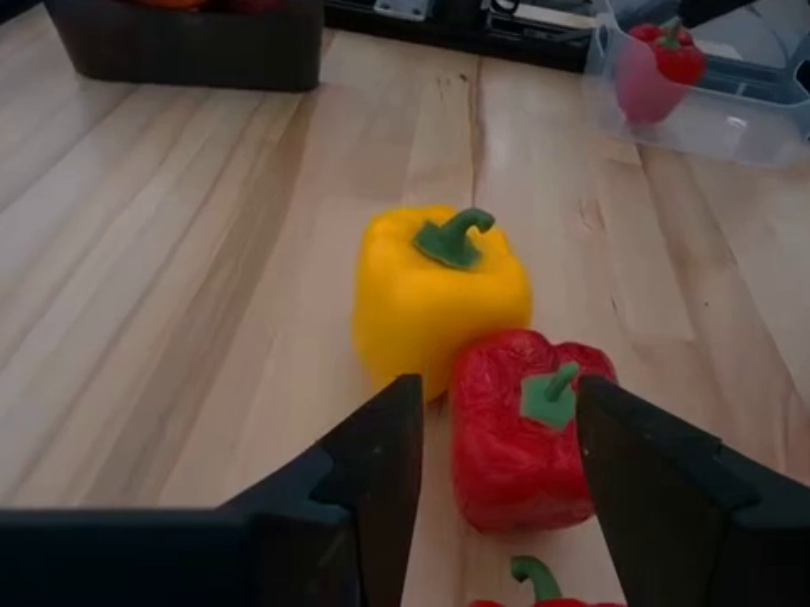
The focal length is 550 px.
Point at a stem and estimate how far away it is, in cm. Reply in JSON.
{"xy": [529, 567], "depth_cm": 17.1}
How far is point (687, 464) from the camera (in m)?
0.069
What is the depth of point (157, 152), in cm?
35.1
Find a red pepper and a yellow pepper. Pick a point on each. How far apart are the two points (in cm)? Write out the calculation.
Red pepper: pixel (517, 469), depth ≈ 16.4 cm
Yellow pepper: pixel (442, 285), depth ≈ 20.2 cm
Gap in the image plane ≈ 6.1 cm
Depth gap = 20.2 - 16.4 = 3.8 cm
Distance = sqrt(gap in the image plane^2 + depth gap^2) = sqrt(6.1^2 + 3.8^2) = 7.2 cm
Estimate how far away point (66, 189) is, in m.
0.313
